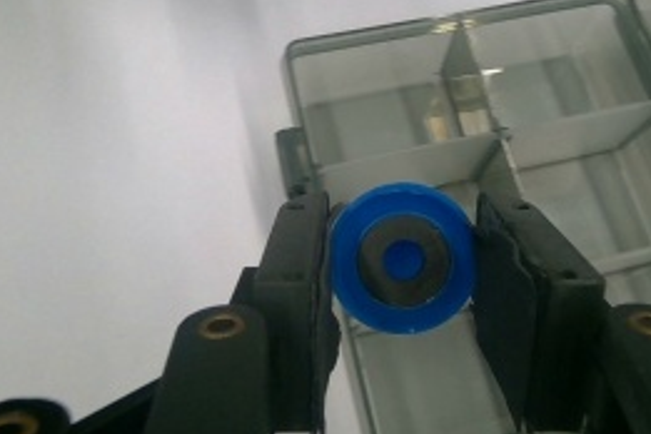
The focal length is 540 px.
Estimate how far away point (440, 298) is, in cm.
8.8
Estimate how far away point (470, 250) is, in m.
0.088
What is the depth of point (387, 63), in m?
0.211
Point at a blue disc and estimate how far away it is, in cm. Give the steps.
Location: (395, 200)
Endpoints: (402, 183), (402, 332)
Span in the image = 332 − 183 = 149 px
Physical span ≈ 2.4 cm
Distance from the camera = focal length × physical span / span in the image = 540 × 2.4 / 149 = 8.7 cm
